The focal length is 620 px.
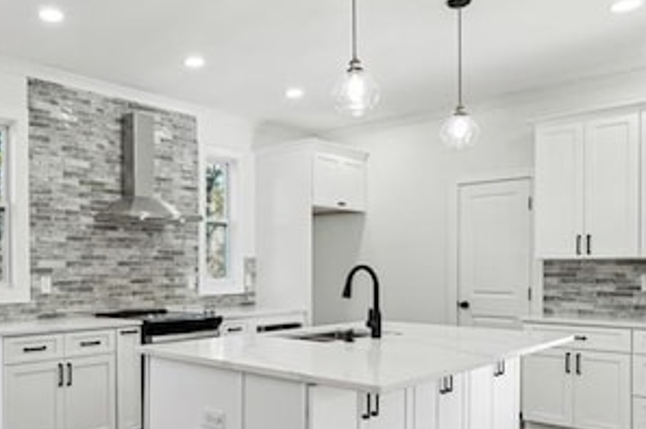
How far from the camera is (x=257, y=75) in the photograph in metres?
5.04

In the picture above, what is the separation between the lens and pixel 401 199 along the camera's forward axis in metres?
6.50

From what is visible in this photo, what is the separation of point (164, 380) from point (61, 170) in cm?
248

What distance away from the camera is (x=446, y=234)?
6209 mm

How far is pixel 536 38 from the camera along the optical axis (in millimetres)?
4655

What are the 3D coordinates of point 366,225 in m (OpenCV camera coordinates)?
(0.39, 0.14, 6.72)

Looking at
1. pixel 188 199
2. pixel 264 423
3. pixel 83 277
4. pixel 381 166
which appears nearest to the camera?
pixel 264 423

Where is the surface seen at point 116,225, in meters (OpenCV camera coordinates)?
(-1.70, 0.08, 4.90)

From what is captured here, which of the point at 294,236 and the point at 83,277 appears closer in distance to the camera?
the point at 83,277

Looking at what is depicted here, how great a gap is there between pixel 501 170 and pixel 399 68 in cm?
151

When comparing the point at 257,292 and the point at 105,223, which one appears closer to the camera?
the point at 105,223

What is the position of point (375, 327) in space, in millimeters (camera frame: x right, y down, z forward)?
(246, 594, 3319)

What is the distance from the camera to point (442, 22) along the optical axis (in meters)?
4.24

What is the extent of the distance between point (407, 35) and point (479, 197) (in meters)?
2.12

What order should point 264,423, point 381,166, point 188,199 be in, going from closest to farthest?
1. point 264,423
2. point 188,199
3. point 381,166

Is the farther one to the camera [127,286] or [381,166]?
[381,166]

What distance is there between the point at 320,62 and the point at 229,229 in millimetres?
2031

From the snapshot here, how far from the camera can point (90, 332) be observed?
13.0 ft

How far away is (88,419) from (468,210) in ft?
12.7

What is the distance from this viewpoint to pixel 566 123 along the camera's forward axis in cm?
539

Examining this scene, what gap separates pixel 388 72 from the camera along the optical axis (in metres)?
5.16

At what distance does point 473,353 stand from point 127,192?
3.21 metres

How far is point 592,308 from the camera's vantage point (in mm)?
5517
